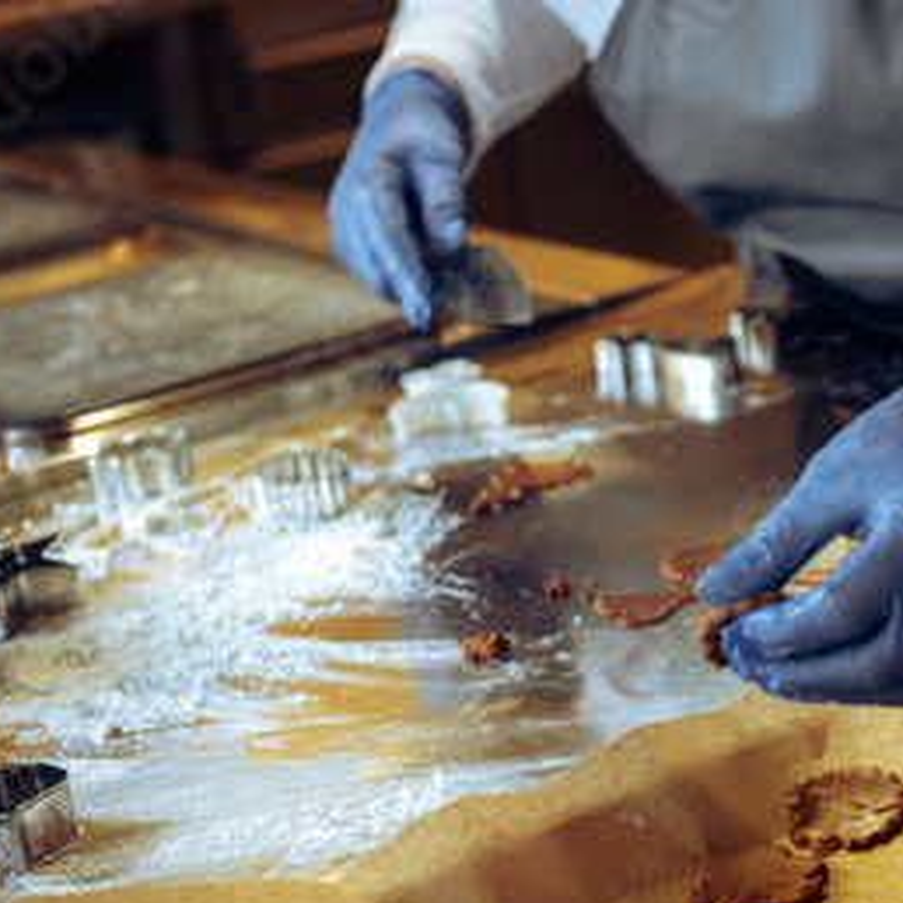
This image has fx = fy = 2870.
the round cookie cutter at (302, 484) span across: 0.05 meters
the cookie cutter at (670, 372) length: 0.08 meters
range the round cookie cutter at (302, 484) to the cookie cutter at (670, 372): 0.21 meters
